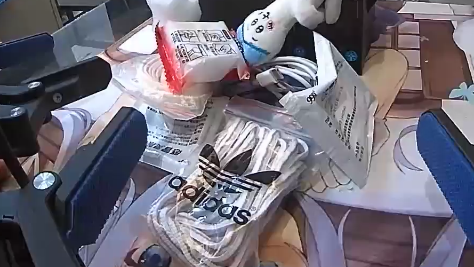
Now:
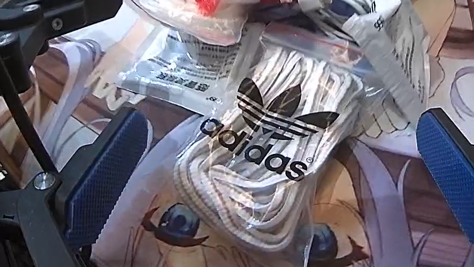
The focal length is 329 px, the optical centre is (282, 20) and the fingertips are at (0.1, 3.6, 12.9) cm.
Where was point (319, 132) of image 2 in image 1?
[264, 187]
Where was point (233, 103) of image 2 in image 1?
[196, 164]
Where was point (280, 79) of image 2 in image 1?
[236, 145]
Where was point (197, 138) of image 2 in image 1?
[166, 191]
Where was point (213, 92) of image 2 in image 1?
[184, 155]
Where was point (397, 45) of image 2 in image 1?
[335, 114]
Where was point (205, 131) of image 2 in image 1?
[172, 186]
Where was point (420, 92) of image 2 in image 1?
[358, 152]
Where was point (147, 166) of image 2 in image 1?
[130, 214]
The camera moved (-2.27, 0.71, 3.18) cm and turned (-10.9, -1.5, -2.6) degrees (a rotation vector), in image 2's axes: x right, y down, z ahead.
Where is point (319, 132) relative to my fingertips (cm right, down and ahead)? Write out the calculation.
Same point in image 1: (264, 187)
Lens distortion: too large to triangulate
Depth by eye ≈ 12.3 cm
Right of the camera = (x − centre x) × depth ÷ focal length = (319 − 282) × 12.3 ÷ 329 = 1.4 cm
Down from the camera = (y − centre y) × depth ÷ focal length = (132 − 20) × 12.3 ÷ 329 = 4.2 cm
Offset = (right, down, depth) − fingertips = (1.4, 4.2, 12.3) − (0.1, 3.6, 12.9) = (1.3, 0.6, -0.6) cm
Would closing now pinch that exact spot? yes
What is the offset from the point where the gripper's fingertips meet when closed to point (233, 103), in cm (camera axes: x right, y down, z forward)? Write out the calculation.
Same point in image 1: (196, 164)
Lens distortion: too large to triangulate
Depth by eye ≈ 13.5 cm
Right of the camera = (x − centre x) × depth ÷ focal length = (233 − 282) × 13.5 ÷ 329 = -2.0 cm
Down from the camera = (y − centre y) × depth ÷ focal length = (103 − 20) × 13.5 ÷ 329 = 3.4 cm
Offset = (right, down, depth) − fingertips = (-2.0, 3.4, 13.5) − (0.1, 3.6, 12.9) = (-2.1, -0.2, 0.6) cm
Would closing now pinch that exact spot? maybe
